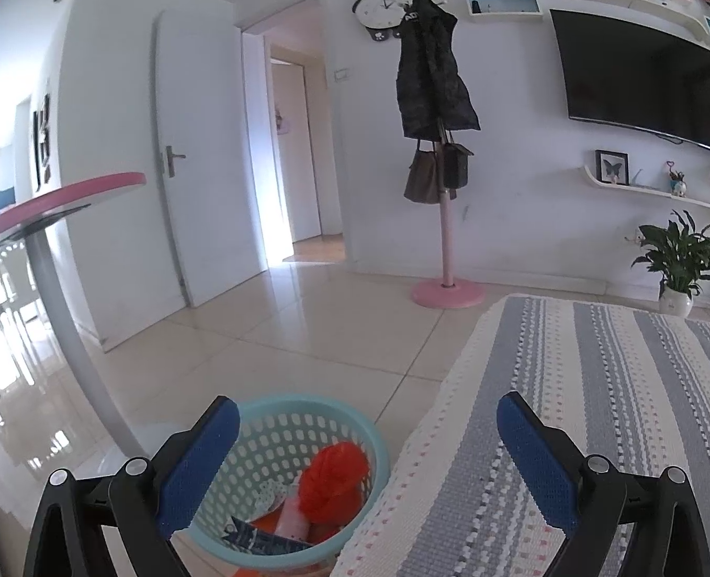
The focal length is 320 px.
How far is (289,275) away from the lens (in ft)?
7.444

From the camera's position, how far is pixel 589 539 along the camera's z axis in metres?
0.034

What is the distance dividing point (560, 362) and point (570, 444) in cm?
34.3

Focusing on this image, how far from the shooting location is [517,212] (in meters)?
1.485

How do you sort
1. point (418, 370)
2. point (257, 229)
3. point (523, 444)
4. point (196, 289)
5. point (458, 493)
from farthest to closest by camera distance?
point (257, 229)
point (196, 289)
point (418, 370)
point (458, 493)
point (523, 444)

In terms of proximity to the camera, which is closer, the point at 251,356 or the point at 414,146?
the point at 251,356

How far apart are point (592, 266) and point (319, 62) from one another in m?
3.296

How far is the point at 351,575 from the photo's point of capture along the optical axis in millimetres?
151

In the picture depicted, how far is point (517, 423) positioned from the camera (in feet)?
0.281

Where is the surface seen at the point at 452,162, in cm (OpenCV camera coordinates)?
(42.4, -56.0, 130.3)

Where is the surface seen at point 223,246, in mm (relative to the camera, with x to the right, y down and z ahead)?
(-899, -291, 2065)

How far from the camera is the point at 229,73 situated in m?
1.862

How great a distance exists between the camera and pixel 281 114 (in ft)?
9.348

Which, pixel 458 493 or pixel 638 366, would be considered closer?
pixel 458 493

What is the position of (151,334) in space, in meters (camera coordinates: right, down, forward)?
(-1.156, 0.243, 1.552)

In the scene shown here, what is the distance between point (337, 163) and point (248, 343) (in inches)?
46.75

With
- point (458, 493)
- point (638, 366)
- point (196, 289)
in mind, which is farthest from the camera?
point (196, 289)

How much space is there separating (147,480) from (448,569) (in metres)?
0.197

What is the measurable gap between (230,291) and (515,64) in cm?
219.6

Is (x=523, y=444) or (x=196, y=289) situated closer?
(x=523, y=444)

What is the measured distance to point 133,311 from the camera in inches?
61.74

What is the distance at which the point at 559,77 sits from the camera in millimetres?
1099

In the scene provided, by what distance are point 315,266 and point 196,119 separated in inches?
54.29
